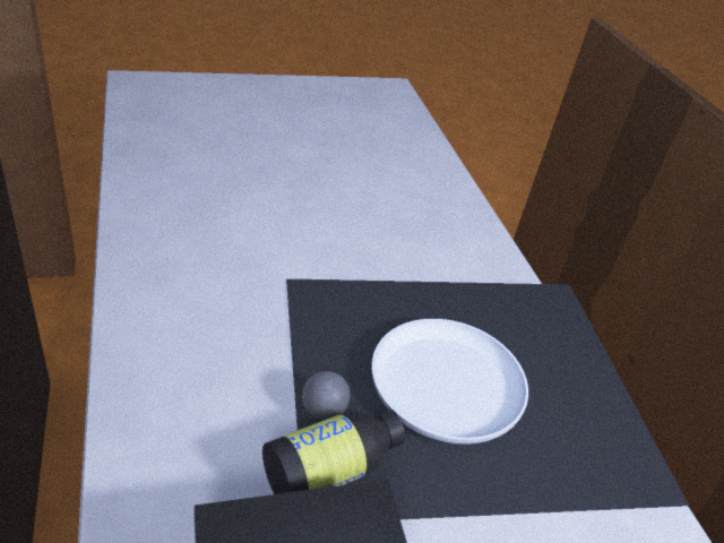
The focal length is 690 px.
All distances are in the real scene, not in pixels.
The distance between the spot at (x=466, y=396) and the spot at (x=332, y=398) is 14.2 cm.
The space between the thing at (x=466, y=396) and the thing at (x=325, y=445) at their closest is 1.3 cm.
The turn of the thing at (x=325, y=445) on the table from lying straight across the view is 30 deg.
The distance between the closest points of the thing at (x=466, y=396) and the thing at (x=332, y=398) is 2.8 cm.
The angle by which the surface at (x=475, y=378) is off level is 0 deg.
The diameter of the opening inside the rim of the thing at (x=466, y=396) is 14.6 cm.
